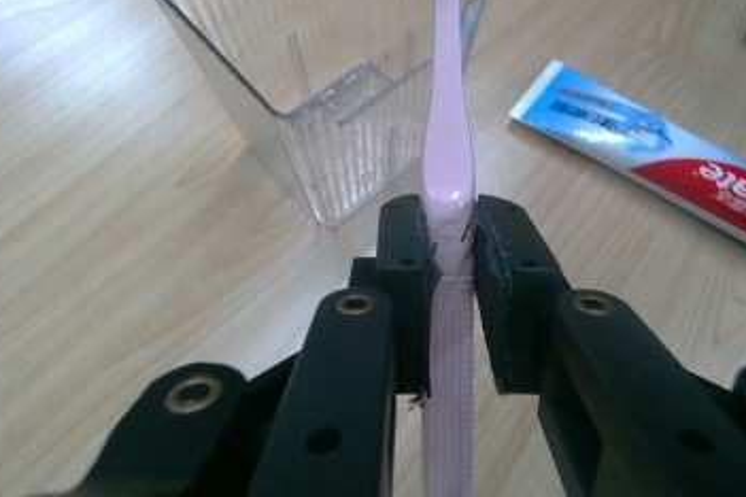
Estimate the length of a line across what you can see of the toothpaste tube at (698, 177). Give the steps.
True size ≈ 3.9 cm
Opposite edges: (683, 207), (716, 145)
Apparent size = √((716 - 683)² + (207 - 145)²) = 70 px
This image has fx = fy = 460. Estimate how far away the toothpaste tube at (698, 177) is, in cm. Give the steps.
Depth = focal length × true size / apparent size = 460 × 3.9 / 70 = 25.6 cm
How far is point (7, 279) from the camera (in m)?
0.240
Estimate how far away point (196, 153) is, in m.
0.273
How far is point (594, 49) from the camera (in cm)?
32.1
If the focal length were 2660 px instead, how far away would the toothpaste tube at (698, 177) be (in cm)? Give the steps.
Depth = focal length × true size / apparent size = 2660 × 3.9 / 70 = 148.2 cm
